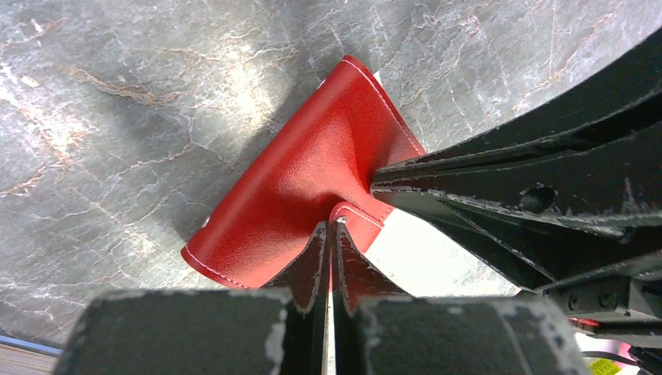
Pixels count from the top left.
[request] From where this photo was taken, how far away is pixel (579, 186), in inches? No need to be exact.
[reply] 3 in.
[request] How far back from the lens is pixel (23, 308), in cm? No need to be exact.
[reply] 12 cm.
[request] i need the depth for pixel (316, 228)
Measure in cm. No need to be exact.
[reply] 14 cm.
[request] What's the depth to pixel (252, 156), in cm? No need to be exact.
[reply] 14 cm.
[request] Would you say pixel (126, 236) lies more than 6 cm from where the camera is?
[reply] Yes.
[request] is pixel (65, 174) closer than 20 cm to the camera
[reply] Yes.
